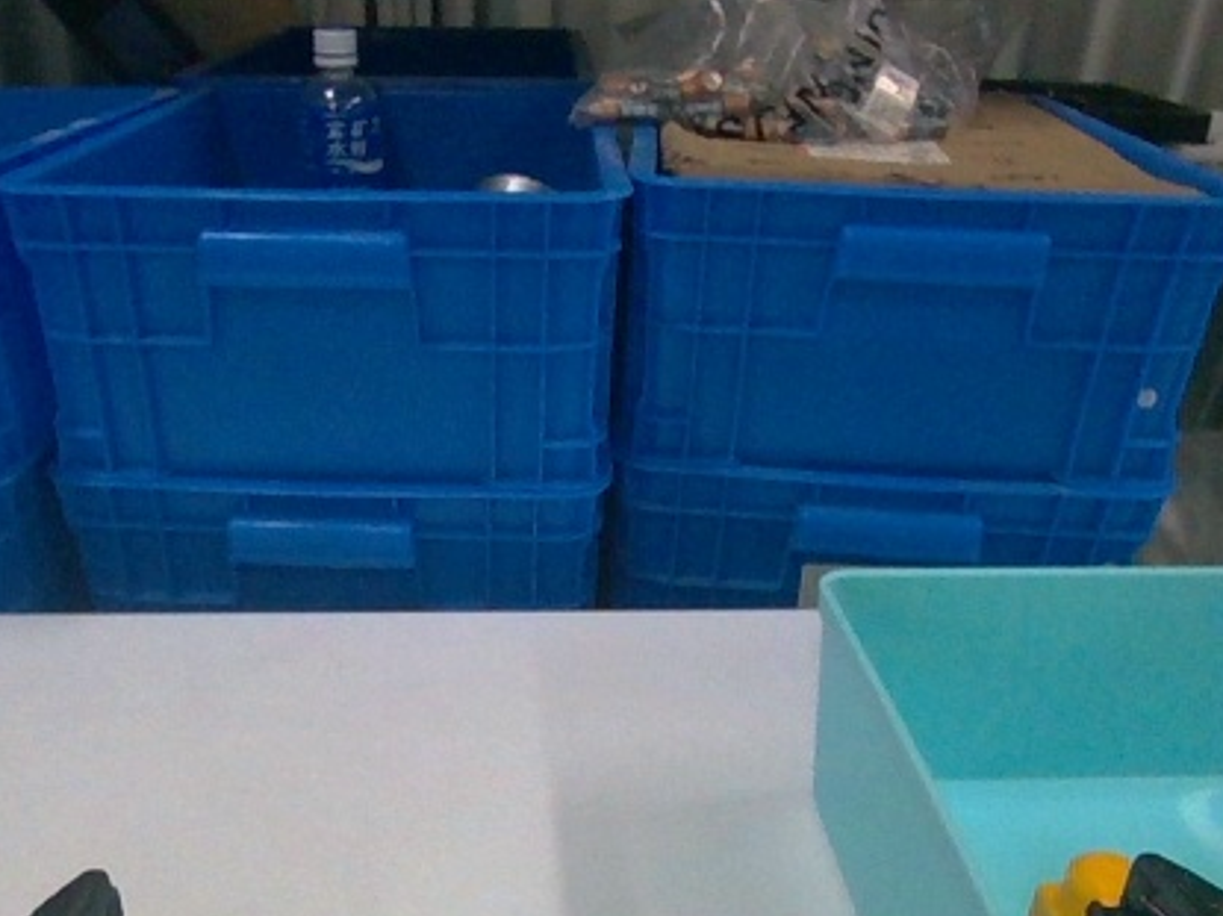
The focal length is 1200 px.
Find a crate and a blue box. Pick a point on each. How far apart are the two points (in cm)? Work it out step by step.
Crate: pixel (246, 322), depth ≈ 61.0 cm
Blue box: pixel (900, 331), depth ≈ 64.0 cm
Difference across the image ≈ 34.4 cm
Depth difference = 64.0 - 61.0 = 3.0 cm
Distance = √(difference across the image² + depth difference²) = √(34.4² + 3.0²) = 34.5 cm
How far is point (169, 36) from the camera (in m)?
1.314
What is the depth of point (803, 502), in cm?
68.8
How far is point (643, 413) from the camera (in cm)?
67.9
